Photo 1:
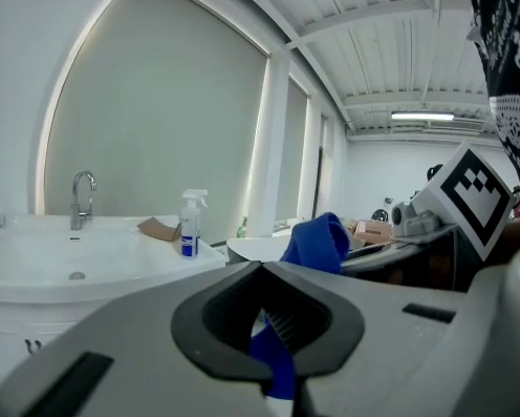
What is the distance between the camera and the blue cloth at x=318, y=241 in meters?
0.09
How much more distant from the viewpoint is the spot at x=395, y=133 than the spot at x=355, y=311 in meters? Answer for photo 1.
2.85
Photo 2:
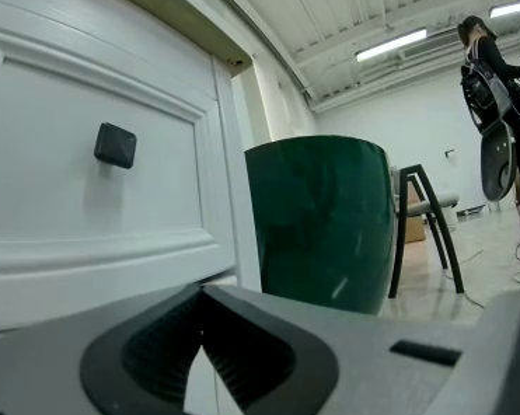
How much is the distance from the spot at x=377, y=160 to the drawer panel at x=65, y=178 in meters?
0.70
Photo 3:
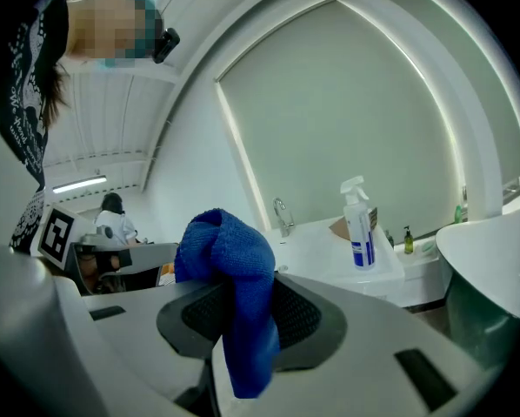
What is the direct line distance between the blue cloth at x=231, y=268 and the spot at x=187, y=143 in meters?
1.90
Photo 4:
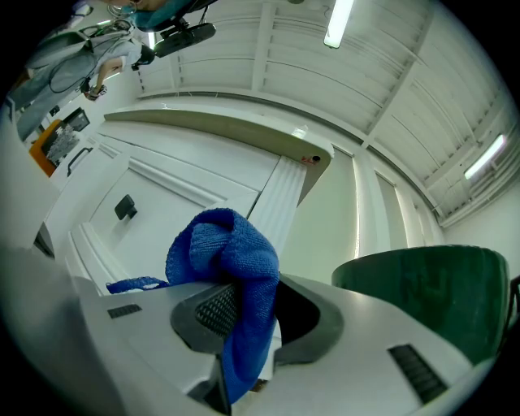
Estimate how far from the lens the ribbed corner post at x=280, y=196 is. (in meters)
0.17
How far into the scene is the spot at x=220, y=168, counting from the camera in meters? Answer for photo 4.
0.18
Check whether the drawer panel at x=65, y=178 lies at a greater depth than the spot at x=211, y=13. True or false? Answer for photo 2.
false
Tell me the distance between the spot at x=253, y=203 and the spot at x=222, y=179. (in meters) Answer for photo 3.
0.40
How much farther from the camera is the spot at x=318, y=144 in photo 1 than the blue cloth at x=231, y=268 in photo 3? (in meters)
2.30
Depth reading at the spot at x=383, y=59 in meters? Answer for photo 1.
1.26
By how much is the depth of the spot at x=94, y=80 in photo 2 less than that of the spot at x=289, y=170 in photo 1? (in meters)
2.02
